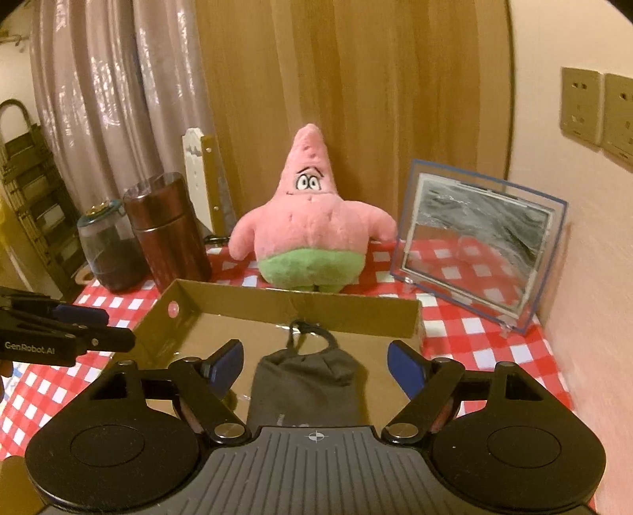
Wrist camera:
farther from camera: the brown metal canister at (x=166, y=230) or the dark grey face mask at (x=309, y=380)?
brown metal canister
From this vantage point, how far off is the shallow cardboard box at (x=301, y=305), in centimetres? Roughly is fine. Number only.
36
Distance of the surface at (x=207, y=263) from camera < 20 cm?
Nope.
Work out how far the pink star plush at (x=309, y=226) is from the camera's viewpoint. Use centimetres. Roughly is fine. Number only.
37
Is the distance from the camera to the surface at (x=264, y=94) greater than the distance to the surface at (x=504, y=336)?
Yep.
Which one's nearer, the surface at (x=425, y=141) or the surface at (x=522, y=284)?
surface at (x=522, y=284)
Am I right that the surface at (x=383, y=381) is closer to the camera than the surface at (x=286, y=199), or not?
Yep.
